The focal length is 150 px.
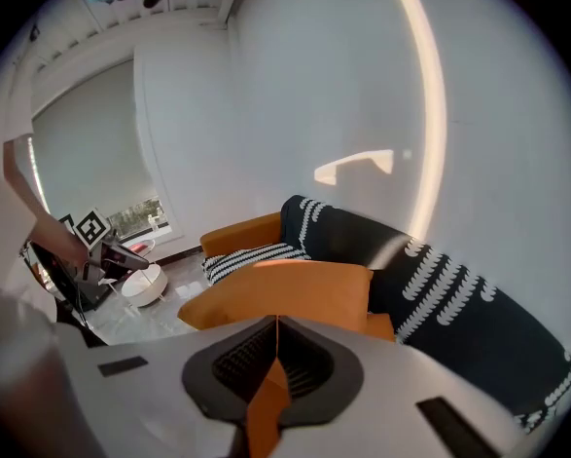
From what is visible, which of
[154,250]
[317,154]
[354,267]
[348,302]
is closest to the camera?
[348,302]

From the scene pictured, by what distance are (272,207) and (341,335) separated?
49.28 inches

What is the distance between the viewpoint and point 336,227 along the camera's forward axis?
0.644 metres

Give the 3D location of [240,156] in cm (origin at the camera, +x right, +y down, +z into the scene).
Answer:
(-46.9, -77.9, 146.2)

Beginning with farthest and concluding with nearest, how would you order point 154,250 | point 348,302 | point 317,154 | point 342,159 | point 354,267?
point 154,250 > point 317,154 > point 342,159 > point 354,267 > point 348,302

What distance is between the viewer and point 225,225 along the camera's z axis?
5.364 ft

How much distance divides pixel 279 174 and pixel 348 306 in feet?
3.275

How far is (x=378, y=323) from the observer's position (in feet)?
1.070

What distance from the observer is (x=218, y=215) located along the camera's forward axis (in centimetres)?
156.2

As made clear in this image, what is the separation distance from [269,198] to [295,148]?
0.536 m

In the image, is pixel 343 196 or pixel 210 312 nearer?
pixel 210 312

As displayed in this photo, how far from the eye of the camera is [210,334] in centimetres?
6.7

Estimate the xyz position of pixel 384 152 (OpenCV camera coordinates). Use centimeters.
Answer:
(33.7, -26.5, 42.7)

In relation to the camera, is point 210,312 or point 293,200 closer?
point 210,312

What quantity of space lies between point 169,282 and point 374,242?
170.7 centimetres

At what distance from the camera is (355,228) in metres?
0.566

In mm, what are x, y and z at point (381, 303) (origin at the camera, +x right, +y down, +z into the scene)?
(355, 264, 444)

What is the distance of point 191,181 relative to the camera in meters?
1.322

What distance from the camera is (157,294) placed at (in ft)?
3.147

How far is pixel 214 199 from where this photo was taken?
1487mm

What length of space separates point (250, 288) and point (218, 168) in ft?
4.759

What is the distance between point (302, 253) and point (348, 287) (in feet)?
1.789

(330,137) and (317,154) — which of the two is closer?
(330,137)
